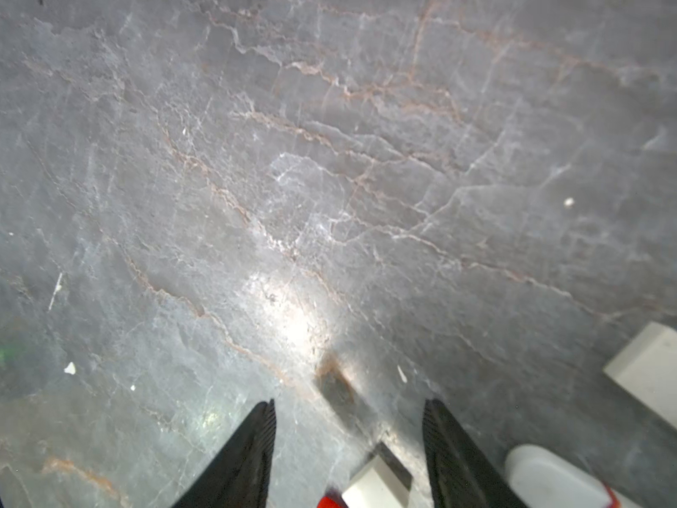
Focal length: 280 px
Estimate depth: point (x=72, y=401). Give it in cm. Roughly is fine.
About 18 centimetres from the camera.
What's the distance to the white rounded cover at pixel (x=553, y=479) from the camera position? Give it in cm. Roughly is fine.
8 centimetres.
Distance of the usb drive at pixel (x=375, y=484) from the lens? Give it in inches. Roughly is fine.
4 inches, roughly.
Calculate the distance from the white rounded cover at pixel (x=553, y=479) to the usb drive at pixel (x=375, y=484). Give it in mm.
Around 54 millimetres.
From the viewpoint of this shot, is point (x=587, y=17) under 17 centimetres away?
yes
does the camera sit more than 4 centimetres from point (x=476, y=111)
yes
